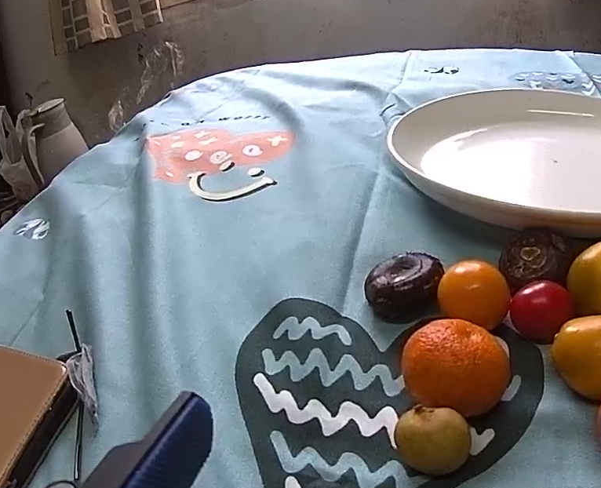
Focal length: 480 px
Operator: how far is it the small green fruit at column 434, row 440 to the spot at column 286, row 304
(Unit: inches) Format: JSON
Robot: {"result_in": 4.9}
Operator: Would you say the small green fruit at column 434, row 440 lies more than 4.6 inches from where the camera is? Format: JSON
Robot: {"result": true}
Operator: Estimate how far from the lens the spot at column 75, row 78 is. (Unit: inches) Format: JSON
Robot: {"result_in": 52.7}
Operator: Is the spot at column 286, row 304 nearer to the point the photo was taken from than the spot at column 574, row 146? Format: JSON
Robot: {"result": true}
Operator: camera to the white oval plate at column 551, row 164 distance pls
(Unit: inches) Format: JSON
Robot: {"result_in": 13.4}
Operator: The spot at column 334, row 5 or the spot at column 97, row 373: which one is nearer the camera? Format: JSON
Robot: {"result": "spot at column 97, row 373"}
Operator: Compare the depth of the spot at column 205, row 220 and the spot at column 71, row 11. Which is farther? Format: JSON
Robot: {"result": "spot at column 71, row 11"}
